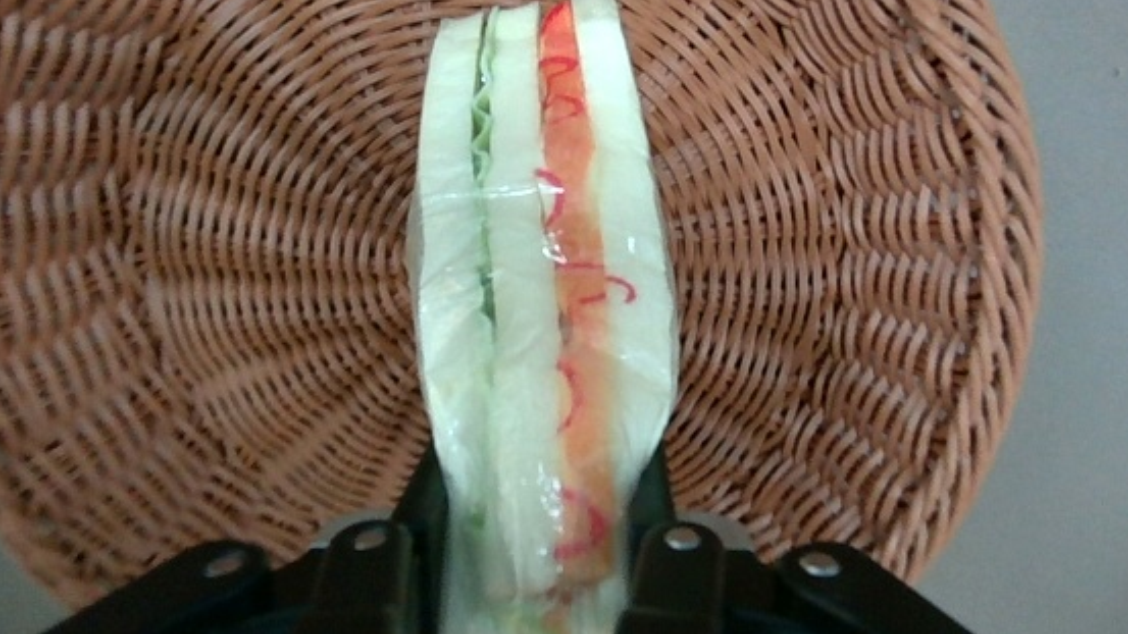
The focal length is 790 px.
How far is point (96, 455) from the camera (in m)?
0.231
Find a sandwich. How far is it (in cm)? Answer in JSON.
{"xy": [545, 276], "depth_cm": 14.5}
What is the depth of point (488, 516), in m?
0.134
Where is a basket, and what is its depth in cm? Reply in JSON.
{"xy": [198, 131], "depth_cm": 23.3}
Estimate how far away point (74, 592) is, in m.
0.218
